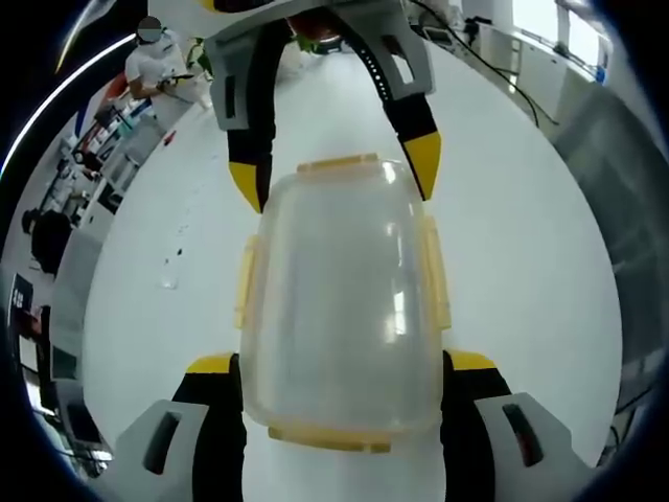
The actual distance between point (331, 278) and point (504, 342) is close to 15.5 cm.
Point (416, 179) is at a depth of 12.5 cm.
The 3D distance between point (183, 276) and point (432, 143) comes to 30.4 cm.
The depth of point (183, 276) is 23.8 cm.
